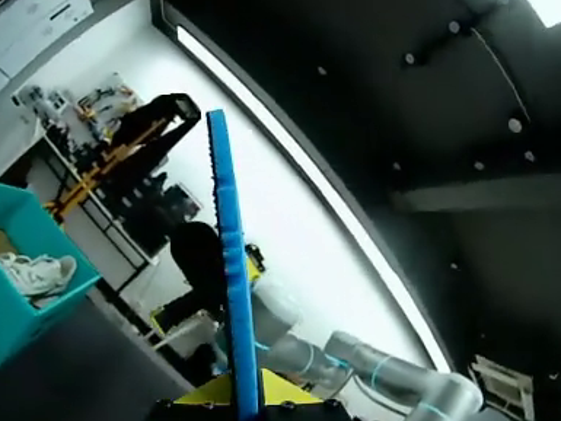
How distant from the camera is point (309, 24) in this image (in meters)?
2.682

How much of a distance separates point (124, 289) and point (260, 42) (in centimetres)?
305.0

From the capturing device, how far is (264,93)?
3.080 m

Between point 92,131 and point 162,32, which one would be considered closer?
point 92,131

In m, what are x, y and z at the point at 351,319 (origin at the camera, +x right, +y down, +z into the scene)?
(0.914, 1.333, 3.603)

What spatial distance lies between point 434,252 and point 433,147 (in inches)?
61.74

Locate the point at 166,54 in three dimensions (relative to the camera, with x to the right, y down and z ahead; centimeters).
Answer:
(-128.4, -191.5, 317.7)

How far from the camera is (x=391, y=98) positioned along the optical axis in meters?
2.675

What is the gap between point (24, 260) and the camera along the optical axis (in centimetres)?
43.0

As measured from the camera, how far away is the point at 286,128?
3125mm

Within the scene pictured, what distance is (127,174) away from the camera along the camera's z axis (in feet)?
7.321

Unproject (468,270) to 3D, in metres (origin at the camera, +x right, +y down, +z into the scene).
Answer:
(2.369, 0.650, 3.288)

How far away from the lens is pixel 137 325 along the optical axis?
9.238 ft

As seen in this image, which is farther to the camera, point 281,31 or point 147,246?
point 281,31

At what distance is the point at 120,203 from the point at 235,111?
1641mm

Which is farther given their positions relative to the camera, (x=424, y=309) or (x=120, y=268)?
(x=424, y=309)

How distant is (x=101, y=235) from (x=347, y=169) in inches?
107.28

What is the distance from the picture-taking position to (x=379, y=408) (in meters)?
3.685

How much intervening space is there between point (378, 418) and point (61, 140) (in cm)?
537.8

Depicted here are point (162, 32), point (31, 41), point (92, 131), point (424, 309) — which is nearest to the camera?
point (31, 41)

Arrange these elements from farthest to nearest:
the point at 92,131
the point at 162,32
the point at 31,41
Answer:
the point at 162,32
the point at 92,131
the point at 31,41

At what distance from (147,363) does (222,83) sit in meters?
3.242

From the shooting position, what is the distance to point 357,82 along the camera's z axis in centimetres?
286.5
